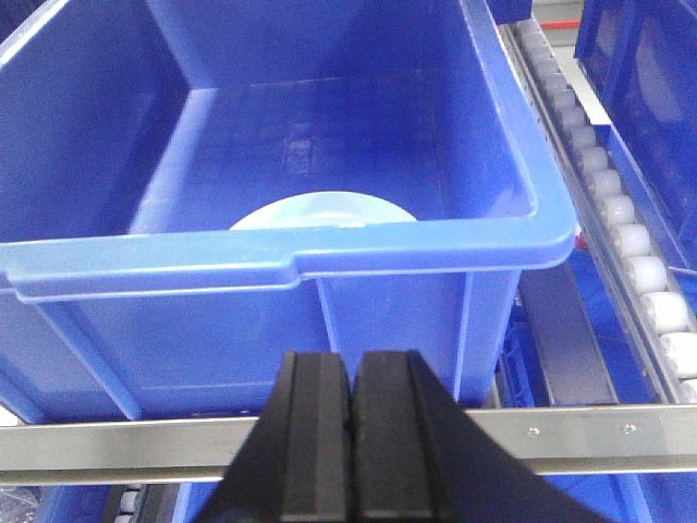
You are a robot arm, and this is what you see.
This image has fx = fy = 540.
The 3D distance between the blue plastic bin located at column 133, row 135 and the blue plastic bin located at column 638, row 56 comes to 48.8 centimeters.
